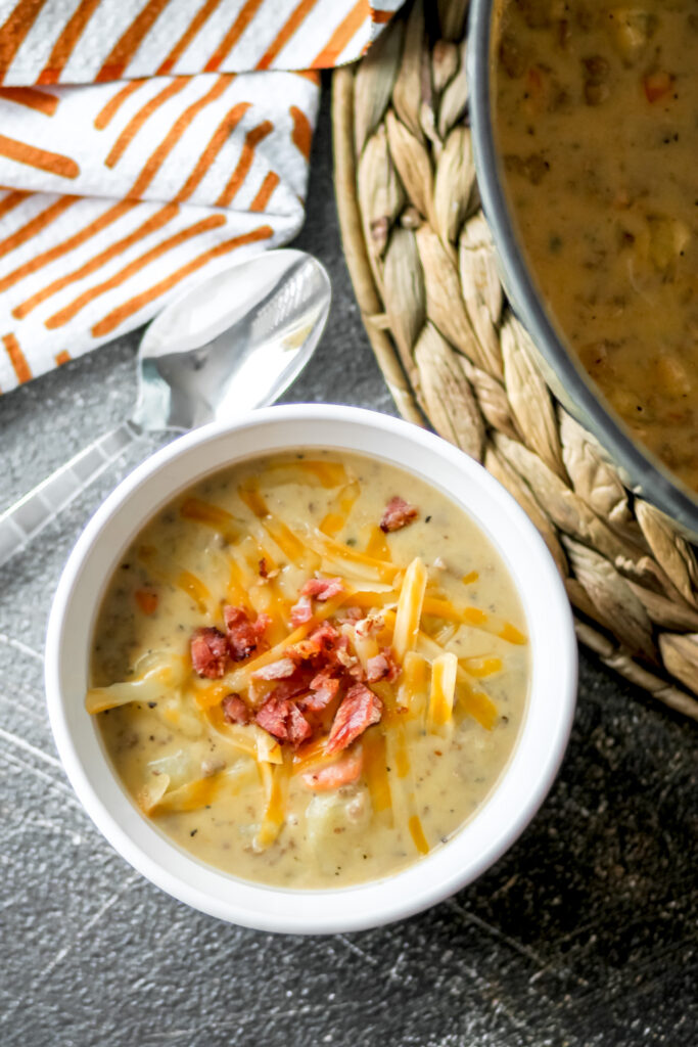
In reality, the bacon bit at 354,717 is 0.3 inches wide.
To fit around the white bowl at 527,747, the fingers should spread 4.9 inches.
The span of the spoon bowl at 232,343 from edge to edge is 1.5 inches.
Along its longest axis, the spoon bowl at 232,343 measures 2.6 inches.
